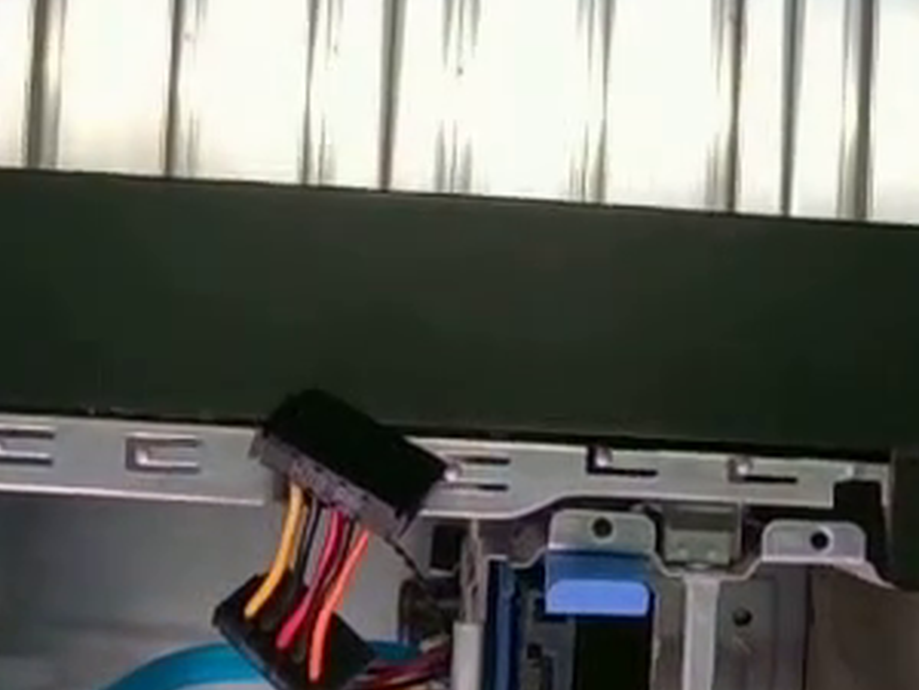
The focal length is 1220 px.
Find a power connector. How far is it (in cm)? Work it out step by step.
Pixel: (338, 470)
Opposite edges: (270, 412), (424, 505)
Apparent size = sqrt((424 - 270)^2 + (505 - 412)^2) = 180 px
Physical size: about 2.5 cm
Depth = focal length * physical size / apparent size = 1220 * 2.5 / 180 = 16.9 cm
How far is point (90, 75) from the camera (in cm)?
35.5
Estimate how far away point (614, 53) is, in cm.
36.3
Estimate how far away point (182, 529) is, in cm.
35.0
